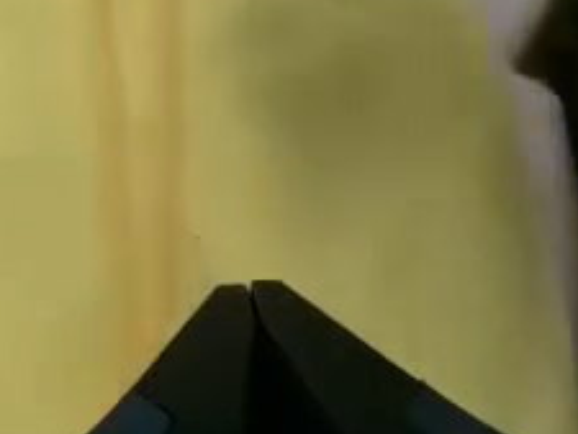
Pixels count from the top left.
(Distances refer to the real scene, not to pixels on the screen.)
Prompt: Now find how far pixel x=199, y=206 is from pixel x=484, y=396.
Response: 0.070 meters

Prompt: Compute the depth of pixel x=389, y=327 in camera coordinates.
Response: 0.179 meters

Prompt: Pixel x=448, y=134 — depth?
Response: 0.205 meters

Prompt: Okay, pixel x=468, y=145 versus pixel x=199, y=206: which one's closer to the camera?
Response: pixel x=199, y=206

